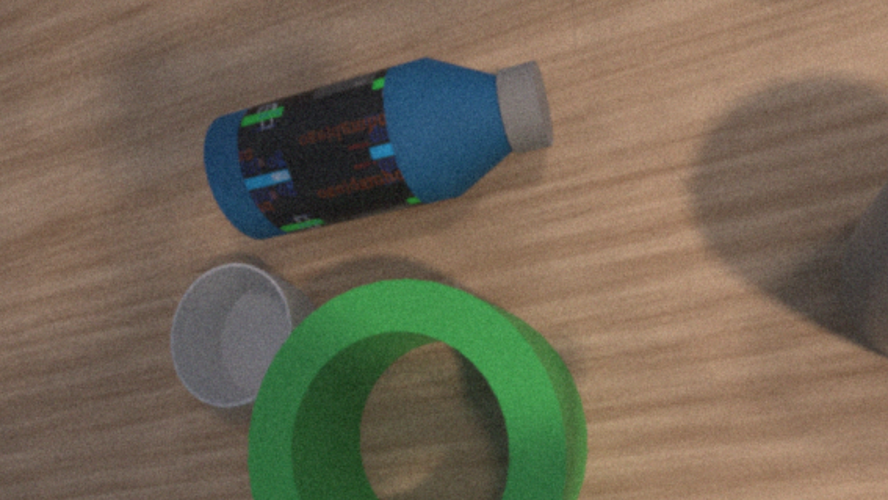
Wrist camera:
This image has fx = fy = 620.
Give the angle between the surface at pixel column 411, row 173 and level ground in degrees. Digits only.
54
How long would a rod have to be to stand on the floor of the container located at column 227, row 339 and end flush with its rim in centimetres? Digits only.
2.5
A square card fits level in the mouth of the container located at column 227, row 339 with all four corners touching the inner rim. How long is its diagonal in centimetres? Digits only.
5.5
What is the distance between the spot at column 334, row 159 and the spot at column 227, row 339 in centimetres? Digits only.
10.6
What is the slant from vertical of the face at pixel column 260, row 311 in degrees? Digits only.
90
